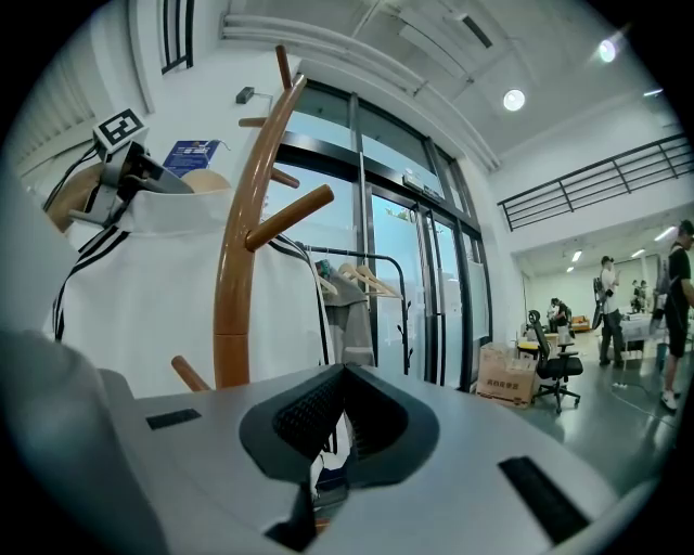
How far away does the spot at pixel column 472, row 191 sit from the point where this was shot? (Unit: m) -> 2.68
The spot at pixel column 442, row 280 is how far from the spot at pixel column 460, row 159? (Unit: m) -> 3.35
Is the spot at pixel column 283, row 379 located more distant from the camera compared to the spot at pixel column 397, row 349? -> no
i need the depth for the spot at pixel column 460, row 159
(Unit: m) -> 2.80
